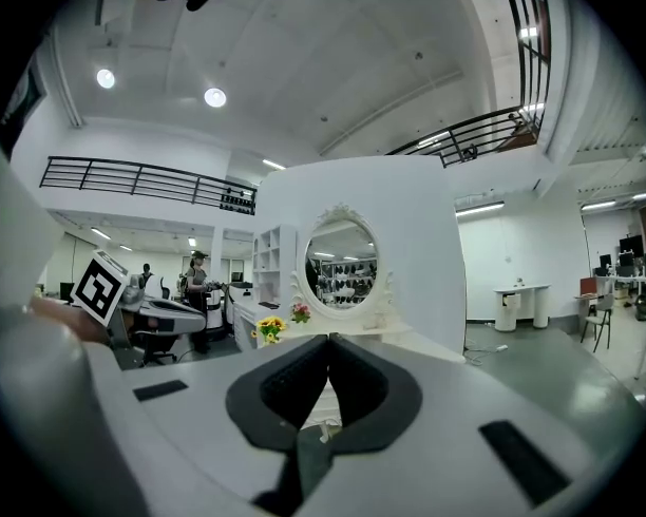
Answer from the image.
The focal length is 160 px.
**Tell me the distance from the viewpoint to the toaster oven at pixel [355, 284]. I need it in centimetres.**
can't see any toaster oven

